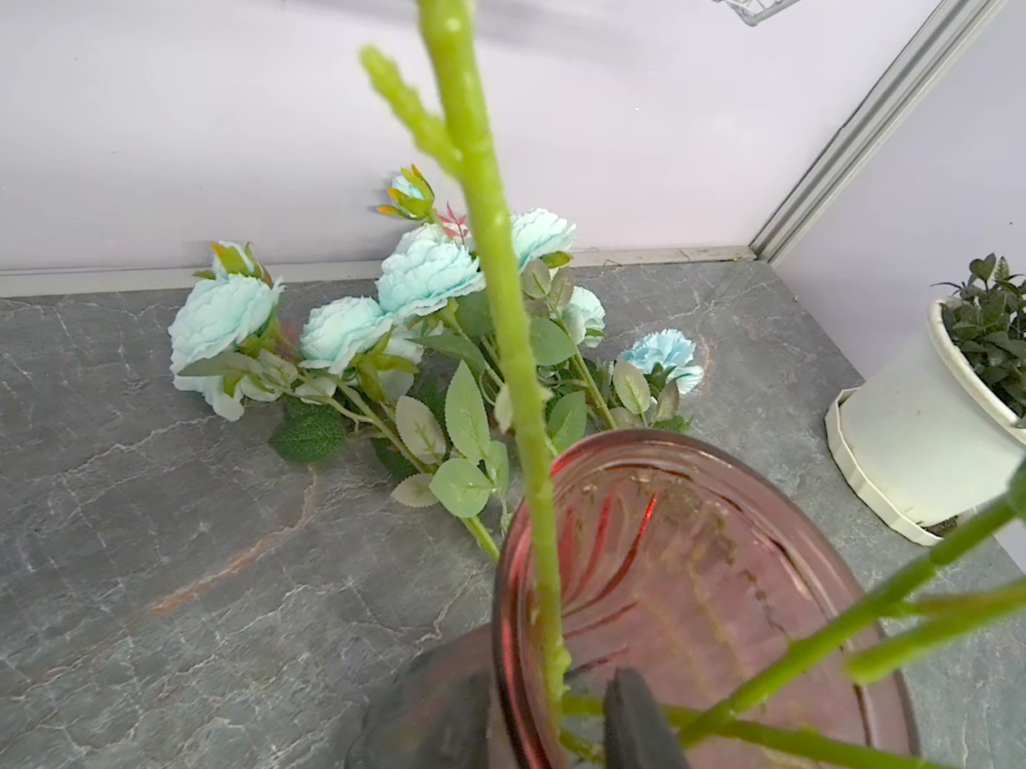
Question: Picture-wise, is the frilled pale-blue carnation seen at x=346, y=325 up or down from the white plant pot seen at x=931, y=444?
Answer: Up

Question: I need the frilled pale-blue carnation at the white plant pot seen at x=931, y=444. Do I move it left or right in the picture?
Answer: Right

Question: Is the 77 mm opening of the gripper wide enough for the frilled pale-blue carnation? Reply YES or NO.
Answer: YES

